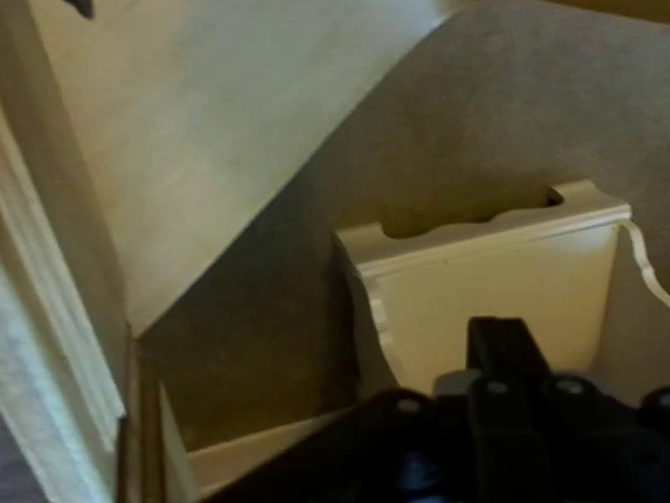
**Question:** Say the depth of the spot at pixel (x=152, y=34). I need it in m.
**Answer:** 0.398 metres

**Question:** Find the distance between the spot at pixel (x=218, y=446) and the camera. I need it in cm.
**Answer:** 110.0 centimetres

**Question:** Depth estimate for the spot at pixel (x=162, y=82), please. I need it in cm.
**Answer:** 41.0 centimetres

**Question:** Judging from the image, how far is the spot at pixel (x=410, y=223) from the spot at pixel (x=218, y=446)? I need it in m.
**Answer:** 0.504 metres

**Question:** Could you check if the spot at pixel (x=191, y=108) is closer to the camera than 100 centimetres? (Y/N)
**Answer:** Y

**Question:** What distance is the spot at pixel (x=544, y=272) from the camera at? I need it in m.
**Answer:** 0.979 metres

